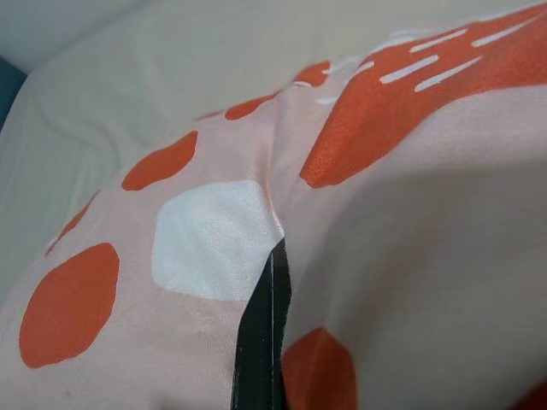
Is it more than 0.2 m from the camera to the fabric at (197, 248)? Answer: no
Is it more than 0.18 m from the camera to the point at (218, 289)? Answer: no
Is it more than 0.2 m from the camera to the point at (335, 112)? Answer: no
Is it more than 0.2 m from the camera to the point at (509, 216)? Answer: no
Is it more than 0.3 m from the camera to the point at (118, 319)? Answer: no
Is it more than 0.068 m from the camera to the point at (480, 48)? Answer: yes
